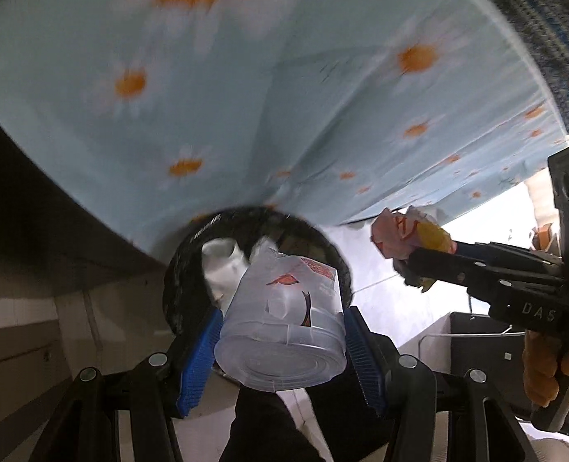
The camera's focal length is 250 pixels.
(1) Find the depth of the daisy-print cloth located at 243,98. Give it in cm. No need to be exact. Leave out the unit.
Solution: 11
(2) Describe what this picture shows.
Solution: A black gripper holds a clear plastic item with red markings above a round black bin on a tiled floor, beside a flower-patterned cloth, while another black gripper at the right holds a crumpled wrapper.
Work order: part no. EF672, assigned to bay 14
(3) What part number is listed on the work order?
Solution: EF672
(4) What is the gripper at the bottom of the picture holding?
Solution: A clear plastic item with red markings
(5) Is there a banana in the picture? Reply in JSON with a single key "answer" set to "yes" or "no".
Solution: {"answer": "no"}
